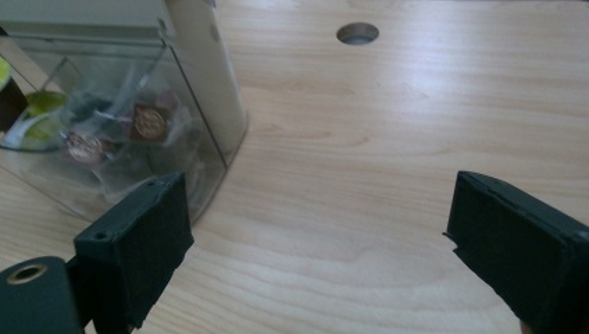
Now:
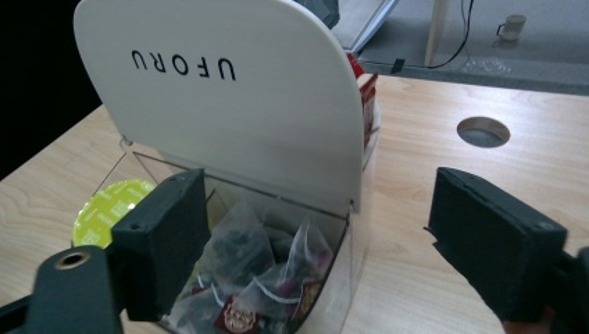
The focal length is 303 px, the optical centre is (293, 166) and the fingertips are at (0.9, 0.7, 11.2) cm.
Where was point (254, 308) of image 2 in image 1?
[97, 137]
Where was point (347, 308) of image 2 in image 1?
[222, 176]
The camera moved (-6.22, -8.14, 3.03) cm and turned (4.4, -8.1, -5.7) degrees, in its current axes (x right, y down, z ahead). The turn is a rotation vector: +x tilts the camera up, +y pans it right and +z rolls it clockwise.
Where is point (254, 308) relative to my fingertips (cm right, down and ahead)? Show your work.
Match in image 1: (97, 137)
Lens distortion: small
Without the rotation = (97, 137) rotated by (-4.4, 8.1, 5.7) degrees = (156, 146)
Parallax in y = 146 - 308 = -162 px
Pixels from centre = 146 - 166 = -20 px
Depth = (focal length * move down - pixels from centre * move ahead) / parallax = (303 * (-8.14) - (-20) * 3.03) / (-162) = (-2466.42 - (-60.6)) / (-162) = -2405.82 / (-162) = 14.9 cm
Right of the camera = (x - centre x) * depth / focal length = (254 - 293) * 14.9 / 303 = -1.9 cm
Down from the camera = (y - centre y) * depth / focal length = (308 - 166) * 14.9 / 303 = 7.0 cm
Offset = (right, down, depth) - fingertips = (-1.9, 7.0, 14.9) - (0.9, 0.7, 11.2) = (-2.8, 6.3, 3.7) cm
Would the fingertips close on that exact spot? no
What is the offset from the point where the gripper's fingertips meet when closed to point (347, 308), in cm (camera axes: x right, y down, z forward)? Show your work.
Match in image 1: (222, 176)
Lens distortion: small
Without the rotation = (222, 176) rotated by (-4.4, 8.1, 5.7) degrees = (264, 194)
Parallax in y = 194 - 308 = -114 px
Pixels from centre = 194 - 166 = 28 px
Depth = (focal length * move down - pixels from centre * move ahead) / parallax = (303 * (-8.14) - 28 * 3.03) / (-114) = (-2466.42 - 84.84) / (-114) = -2551.26 / (-114) = 22.4 cm
Right of the camera = (x - centre x) * depth / focal length = (347 - 293) * 22.4 / 303 = 4.0 cm
Down from the camera = (y - centre y) * depth / focal length = (308 - 166) * 22.4 / 303 = 10.5 cm
Offset = (right, down, depth) - fingertips = (4.0, 10.5, 22.4) - (0.9, 0.7, 11.2) = (3.1, 9.8, 11.2) cm
Would the fingertips close on that exact spot? no
